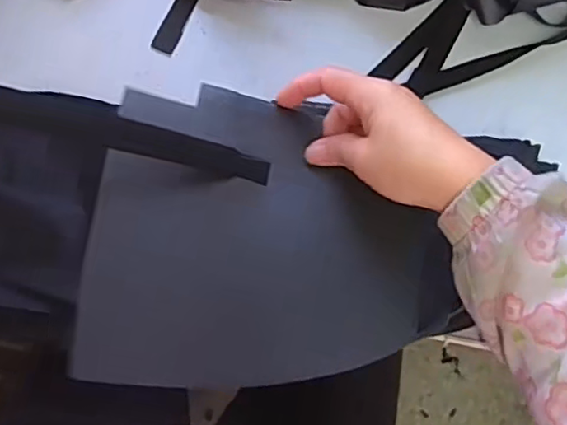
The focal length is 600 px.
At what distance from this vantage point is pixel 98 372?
350 millimetres

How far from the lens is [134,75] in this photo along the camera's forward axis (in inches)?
22.18

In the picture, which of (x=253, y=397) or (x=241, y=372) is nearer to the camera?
(x=241, y=372)

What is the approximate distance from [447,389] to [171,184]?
102.9cm

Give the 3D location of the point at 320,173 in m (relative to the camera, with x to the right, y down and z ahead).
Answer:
(0.025, -0.027, 0.421)

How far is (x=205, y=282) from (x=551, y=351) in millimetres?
210

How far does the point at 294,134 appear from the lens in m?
0.428

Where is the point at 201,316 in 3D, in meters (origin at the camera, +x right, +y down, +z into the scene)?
(-0.054, 0.069, 0.397)

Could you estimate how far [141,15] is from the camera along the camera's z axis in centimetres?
56.5

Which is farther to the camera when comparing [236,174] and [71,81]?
[71,81]

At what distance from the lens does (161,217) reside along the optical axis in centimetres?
39.1

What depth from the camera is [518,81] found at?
57.2cm

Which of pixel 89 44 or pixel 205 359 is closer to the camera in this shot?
pixel 205 359

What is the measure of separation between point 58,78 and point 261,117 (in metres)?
0.243

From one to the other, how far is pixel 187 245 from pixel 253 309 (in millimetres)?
62

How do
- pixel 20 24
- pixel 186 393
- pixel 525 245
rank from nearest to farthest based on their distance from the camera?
pixel 525 245 → pixel 20 24 → pixel 186 393

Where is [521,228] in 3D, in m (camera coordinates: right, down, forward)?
(0.128, 0.009, 0.329)

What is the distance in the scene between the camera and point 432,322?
458mm

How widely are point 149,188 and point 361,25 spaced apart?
29.7 cm

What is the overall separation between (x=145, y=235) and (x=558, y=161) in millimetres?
380

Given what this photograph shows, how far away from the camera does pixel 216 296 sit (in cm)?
40.1

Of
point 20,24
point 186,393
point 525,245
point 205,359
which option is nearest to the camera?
point 525,245

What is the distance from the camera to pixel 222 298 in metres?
0.402
